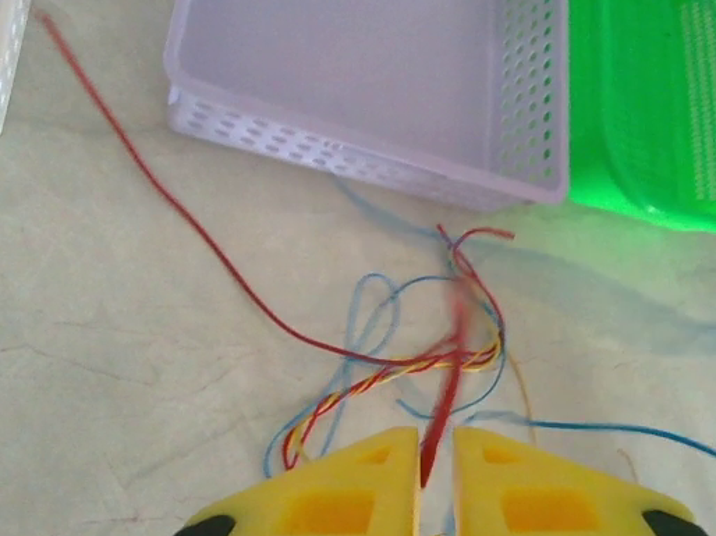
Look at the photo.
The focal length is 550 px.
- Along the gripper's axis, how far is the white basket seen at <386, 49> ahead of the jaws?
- 14.6 inches
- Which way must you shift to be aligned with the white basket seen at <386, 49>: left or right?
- Left
